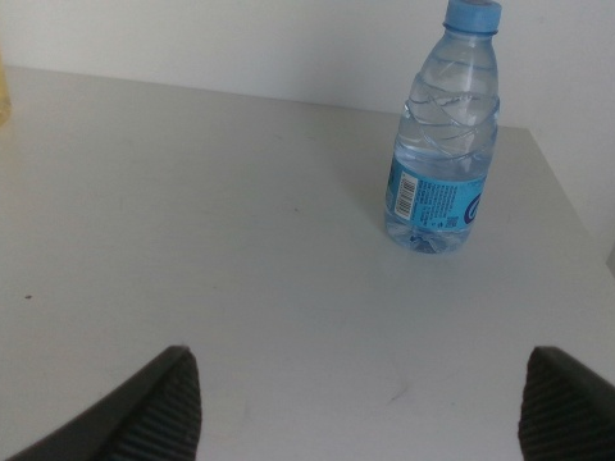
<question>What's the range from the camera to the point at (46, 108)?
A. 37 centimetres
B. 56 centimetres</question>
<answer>B</answer>
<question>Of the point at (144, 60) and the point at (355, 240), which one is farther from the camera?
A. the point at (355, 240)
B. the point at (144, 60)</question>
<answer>B</answer>
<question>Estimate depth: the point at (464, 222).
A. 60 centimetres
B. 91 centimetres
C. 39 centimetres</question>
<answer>C</answer>
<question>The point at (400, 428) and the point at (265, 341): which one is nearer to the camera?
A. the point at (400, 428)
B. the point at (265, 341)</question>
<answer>A</answer>
